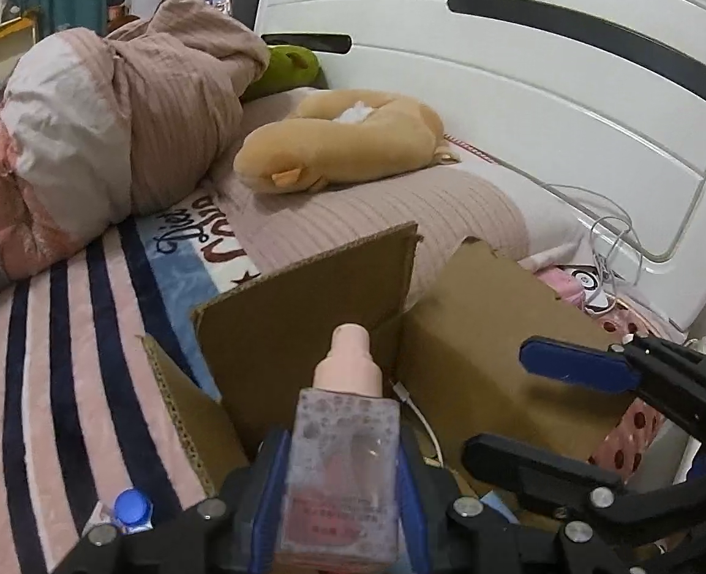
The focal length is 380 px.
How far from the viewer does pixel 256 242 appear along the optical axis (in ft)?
1.55

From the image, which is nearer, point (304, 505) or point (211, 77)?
point (304, 505)

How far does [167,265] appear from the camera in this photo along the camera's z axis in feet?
1.53

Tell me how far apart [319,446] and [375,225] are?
304mm

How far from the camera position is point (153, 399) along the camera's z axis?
0.995 feet

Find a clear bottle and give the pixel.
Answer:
(338, 477)

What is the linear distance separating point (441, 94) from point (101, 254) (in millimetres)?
668

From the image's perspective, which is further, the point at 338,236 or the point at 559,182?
the point at 559,182

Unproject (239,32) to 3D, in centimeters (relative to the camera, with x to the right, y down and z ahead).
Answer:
(-18.8, -45.2, 52.4)

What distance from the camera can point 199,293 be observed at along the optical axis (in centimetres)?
42.5

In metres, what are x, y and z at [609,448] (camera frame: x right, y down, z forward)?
(0.254, 0.146, 0.278)

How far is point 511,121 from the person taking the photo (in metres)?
0.56

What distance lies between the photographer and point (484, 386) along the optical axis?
211 mm

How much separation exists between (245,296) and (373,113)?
47.3cm

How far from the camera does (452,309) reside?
230 millimetres

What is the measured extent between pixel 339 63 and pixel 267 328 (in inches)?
35.77

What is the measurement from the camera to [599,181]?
470 mm
